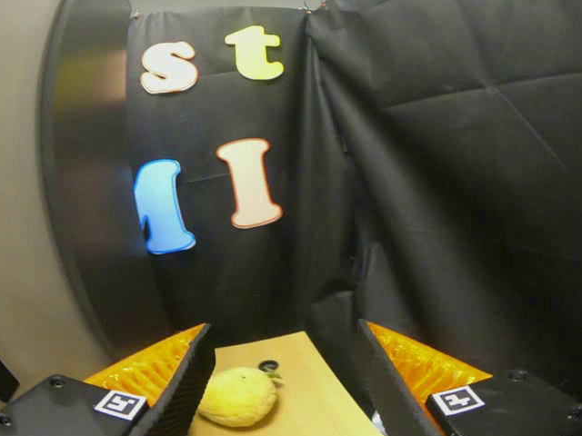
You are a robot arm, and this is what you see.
**Question:** Given point (64, 81) and point (278, 141), return the one closer to the camera.
**Answer:** point (64, 81)

**Question:** How far apart, point to point, are point (278, 141) and point (64, 81), in cm? Digits only.
**Answer:** 75.1

**Question:** How much farther into the scene does point (346, 83) lie than point (249, 425), in cm? Digits only.
**Answer:** 36.3

**Question:** distance from camera to point (175, 323), in cm? Digits only.
**Answer:** 83.6

**Question:** Along the viewing direction, how far away is point (220, 286), in cm? Digits only.
**Answer:** 89.1

